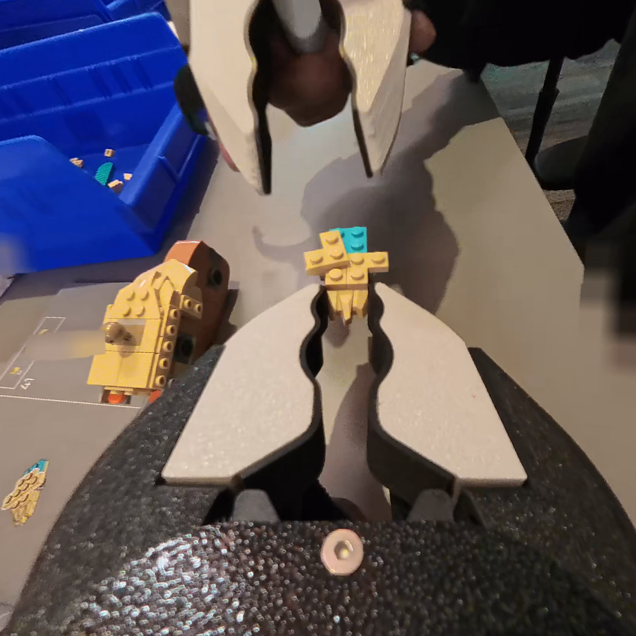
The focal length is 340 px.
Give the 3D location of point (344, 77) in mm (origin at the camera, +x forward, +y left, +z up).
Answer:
(175, -15, 123)

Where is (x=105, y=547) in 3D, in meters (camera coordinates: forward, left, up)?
(0.056, 0.032, -0.035)

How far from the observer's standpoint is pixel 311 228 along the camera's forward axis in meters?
0.265

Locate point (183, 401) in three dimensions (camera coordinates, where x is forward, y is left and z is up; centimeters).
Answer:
(8.0, 2.9, -1.9)

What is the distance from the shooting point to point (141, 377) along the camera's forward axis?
0.165 m

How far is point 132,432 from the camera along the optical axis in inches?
2.92

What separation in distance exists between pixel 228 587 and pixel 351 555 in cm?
1.7

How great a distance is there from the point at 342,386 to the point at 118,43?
38.2cm

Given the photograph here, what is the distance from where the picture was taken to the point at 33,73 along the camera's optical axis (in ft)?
1.198

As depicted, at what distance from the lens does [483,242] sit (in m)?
0.216

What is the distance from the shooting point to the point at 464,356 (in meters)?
0.087

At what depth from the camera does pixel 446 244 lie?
0.223m

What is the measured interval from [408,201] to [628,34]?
16.1 cm

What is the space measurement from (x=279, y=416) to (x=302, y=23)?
0.582ft

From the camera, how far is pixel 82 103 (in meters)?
0.381

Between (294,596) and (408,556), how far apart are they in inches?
0.64

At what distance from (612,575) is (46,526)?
225 mm

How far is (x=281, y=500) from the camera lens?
2.92 inches
